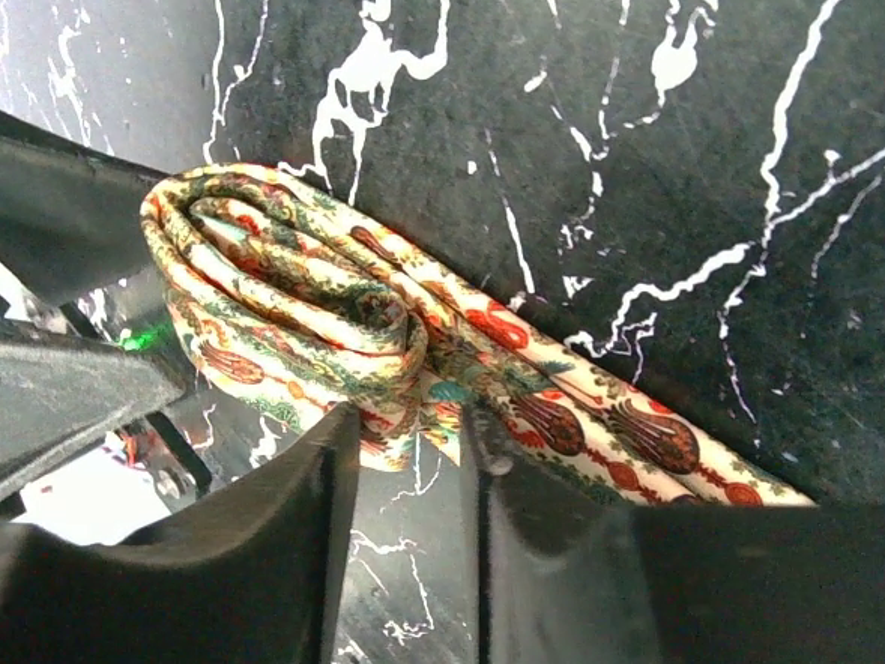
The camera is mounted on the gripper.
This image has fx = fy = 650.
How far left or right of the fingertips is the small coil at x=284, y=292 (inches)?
Something like 1.1 in left.
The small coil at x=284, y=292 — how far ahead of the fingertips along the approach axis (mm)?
Around 21 mm to go.
